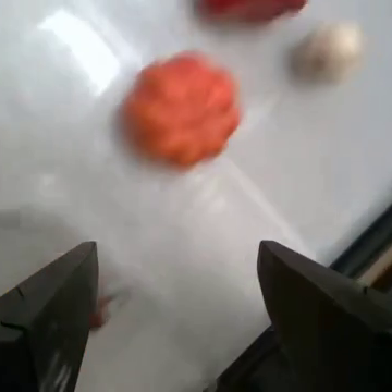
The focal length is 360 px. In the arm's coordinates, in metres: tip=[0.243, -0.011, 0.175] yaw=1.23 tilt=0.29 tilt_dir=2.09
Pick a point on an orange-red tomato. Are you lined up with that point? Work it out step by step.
Orange-red tomato: at (182, 109)
Where the gripper would land: (114, 190)
Offset right in the image ≈ 0.042 m
Offset up in the image ≈ 0.061 m
Image right, in the arm's axes = (cos(yaw), sin(yaw)) = (cos(1.23), sin(1.23)) = (0.334, 0.942)
Image up, in the arm's axes = (-sin(yaw), cos(yaw)) = (-0.942, 0.334)
Move = offset right × image right + offset up × image up = 0.042 × (0.334, 0.942) + 0.061 × (-0.942, 0.334) = (-0.043, 0.060) m
New position = tip + move = (0.243, -0.011) + (-0.043, 0.060) = (0.200, 0.049) m
Length of the move = √((-0.043)² + 0.060²) = 0.074 m
Lined up (within 0.02 m)? 0.074 ≥ 0.02, so no
